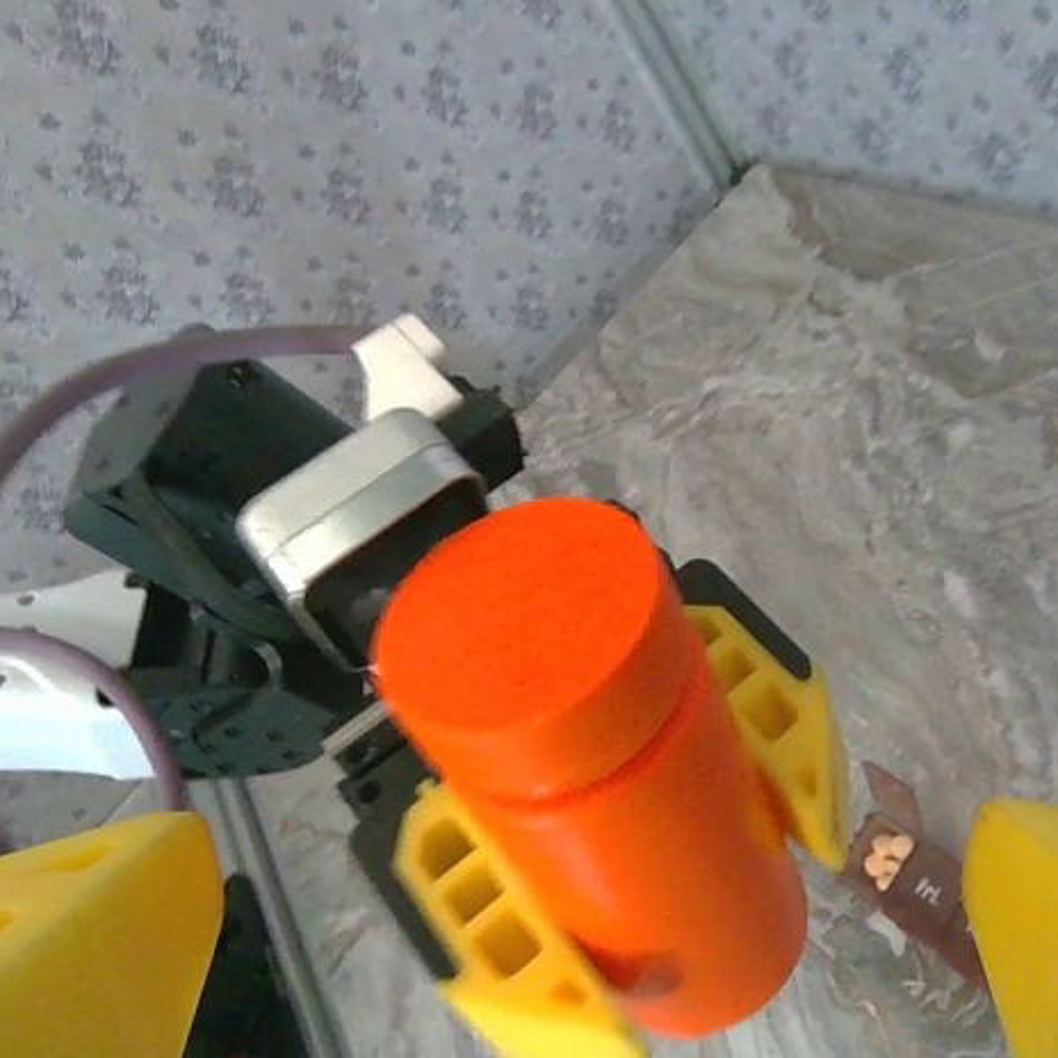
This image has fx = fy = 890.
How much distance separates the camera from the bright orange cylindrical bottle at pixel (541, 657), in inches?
5.2 in
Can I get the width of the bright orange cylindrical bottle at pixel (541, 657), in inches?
1.8 in
